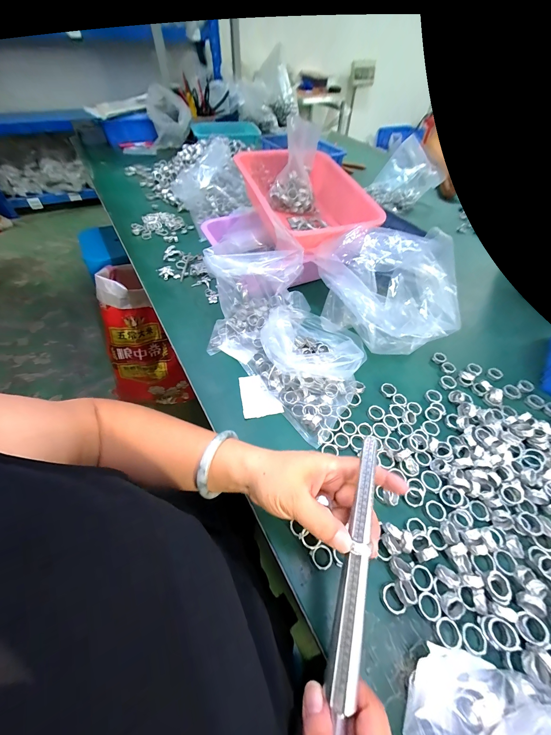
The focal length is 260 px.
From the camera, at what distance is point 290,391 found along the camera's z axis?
37.5 centimetres

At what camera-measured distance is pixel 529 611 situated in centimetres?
24.5

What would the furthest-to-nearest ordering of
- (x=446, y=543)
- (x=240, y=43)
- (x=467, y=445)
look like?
1. (x=240, y=43)
2. (x=467, y=445)
3. (x=446, y=543)

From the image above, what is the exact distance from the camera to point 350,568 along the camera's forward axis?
0.20 meters

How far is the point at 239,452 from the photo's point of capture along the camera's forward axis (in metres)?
0.26

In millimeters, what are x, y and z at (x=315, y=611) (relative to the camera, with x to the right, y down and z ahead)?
(38, 227, 246)

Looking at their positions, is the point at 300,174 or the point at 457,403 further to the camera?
the point at 300,174

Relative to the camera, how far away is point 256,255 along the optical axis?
0.37 metres

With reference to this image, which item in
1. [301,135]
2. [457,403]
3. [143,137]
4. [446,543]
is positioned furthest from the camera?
[143,137]

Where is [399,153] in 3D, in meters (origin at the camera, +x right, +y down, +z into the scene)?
(0.364, -0.626, 0.773)

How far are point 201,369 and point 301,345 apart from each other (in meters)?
0.16

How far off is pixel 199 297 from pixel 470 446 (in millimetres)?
504

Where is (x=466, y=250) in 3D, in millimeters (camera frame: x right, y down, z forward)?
(486, -299, 673)

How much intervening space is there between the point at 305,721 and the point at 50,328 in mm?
1799

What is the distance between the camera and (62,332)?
141.5cm

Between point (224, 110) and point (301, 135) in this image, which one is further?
point (224, 110)

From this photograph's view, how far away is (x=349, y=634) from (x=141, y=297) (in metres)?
0.92

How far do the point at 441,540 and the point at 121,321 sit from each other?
966 mm

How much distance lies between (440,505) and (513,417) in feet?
0.58

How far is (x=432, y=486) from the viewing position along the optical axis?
12.48 inches

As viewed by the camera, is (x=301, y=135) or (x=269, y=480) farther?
(x=301, y=135)

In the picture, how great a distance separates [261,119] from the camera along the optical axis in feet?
4.34

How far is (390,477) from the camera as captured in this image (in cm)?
23.4
